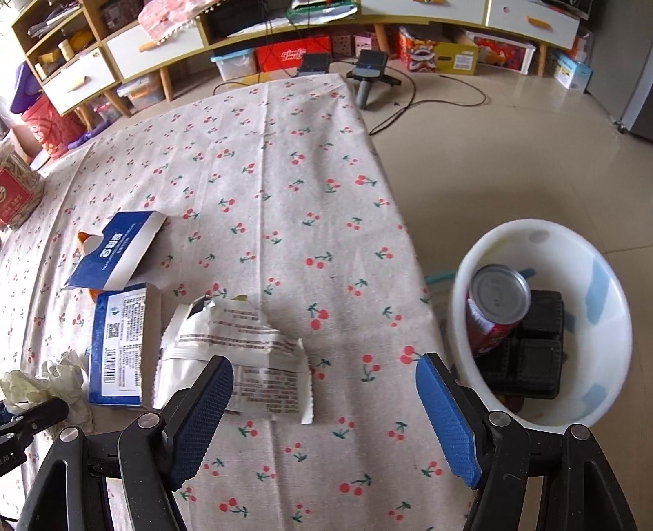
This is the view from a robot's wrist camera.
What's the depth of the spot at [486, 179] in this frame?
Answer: Maybe 64.7 cm.
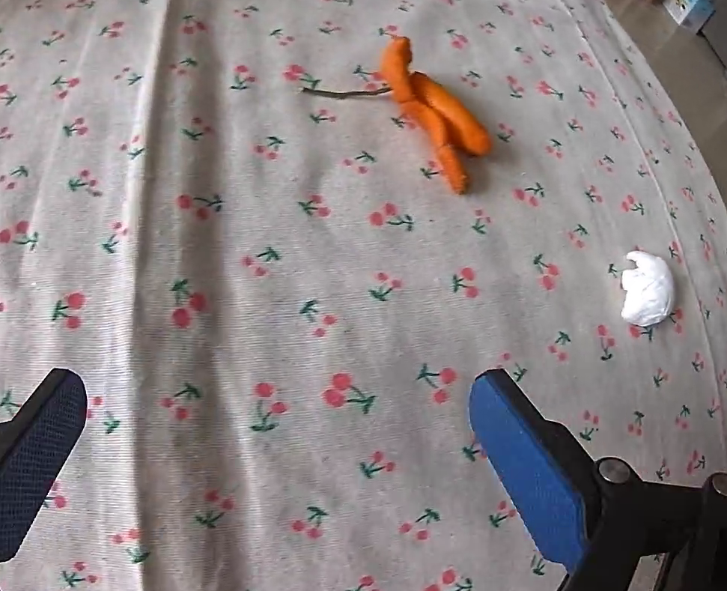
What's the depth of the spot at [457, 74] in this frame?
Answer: Maybe 23.1 cm.
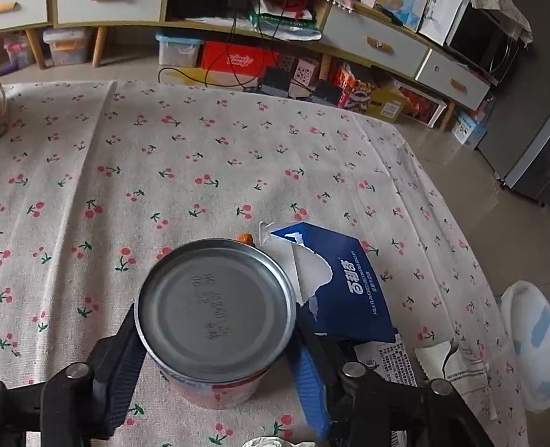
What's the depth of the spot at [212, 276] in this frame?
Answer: Maybe 9.8 cm.
